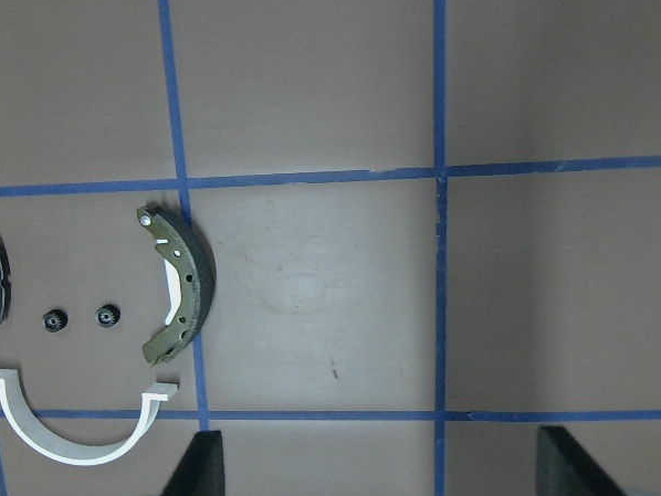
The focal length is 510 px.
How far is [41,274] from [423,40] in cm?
43.0

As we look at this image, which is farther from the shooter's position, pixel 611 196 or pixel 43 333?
pixel 43 333

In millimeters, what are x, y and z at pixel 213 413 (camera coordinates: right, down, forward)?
(-120, 171, 528)

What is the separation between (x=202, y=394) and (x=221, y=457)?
405mm

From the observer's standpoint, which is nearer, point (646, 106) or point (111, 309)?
point (646, 106)

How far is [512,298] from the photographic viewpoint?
0.474 m

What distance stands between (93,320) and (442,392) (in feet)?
1.173

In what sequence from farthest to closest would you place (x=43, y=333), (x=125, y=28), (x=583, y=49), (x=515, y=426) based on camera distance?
1. (x=43, y=333)
2. (x=515, y=426)
3. (x=125, y=28)
4. (x=583, y=49)

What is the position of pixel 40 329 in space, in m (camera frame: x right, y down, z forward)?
(-0.299, 0.084, 0.530)

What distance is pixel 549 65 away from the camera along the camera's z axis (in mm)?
433

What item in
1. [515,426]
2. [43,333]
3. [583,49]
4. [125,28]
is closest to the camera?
[583,49]

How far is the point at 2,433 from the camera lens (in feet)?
1.831

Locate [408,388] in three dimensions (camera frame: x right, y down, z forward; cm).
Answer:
(7.7, 13.8, 50.1)

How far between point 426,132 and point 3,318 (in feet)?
1.520

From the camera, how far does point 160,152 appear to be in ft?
1.582

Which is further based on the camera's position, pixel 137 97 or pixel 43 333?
pixel 43 333

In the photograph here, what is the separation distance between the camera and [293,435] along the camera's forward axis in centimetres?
52.3

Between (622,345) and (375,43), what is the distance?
0.356 metres

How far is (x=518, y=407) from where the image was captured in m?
0.493

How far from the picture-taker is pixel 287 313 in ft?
1.639

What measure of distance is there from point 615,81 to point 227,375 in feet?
1.464

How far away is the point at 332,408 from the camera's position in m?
0.514

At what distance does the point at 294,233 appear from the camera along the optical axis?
48.4 centimetres
